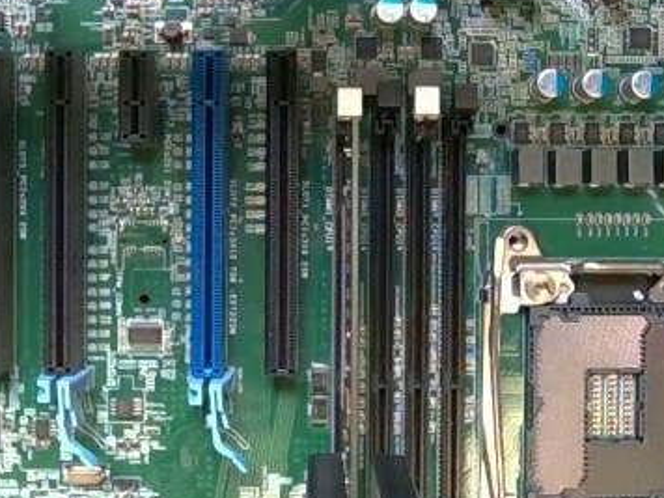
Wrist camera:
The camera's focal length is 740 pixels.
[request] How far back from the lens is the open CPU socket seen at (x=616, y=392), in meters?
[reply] 0.218 m
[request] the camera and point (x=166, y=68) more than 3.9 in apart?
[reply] yes
